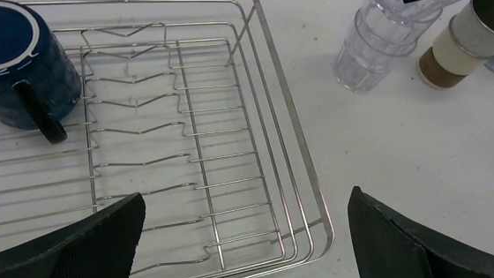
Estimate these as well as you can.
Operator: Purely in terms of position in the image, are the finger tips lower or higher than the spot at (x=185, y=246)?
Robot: The finger tips are higher in the image.
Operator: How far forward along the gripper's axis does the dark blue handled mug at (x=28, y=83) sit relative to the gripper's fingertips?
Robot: 15.2 cm in the pointing direction.
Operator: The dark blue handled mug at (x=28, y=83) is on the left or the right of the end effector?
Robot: Left, judging by the image.
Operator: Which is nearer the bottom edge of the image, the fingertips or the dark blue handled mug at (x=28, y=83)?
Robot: The fingertips are closer to the bottom edge than the dark blue handled mug at (x=28, y=83).
